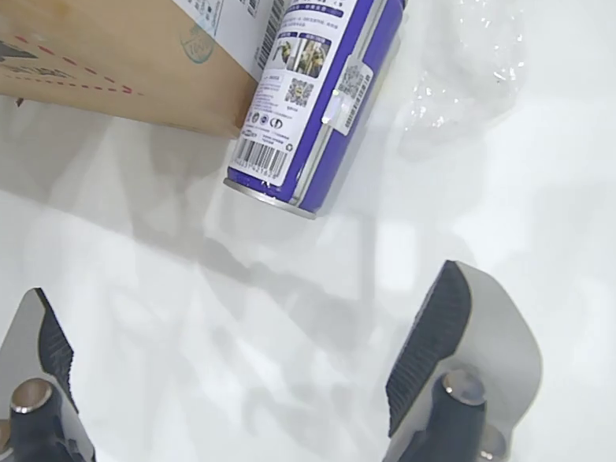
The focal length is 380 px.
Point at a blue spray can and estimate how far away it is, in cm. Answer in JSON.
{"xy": [326, 83], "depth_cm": 14.3}
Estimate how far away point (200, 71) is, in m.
0.15
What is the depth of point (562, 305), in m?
0.14
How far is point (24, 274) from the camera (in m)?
0.29
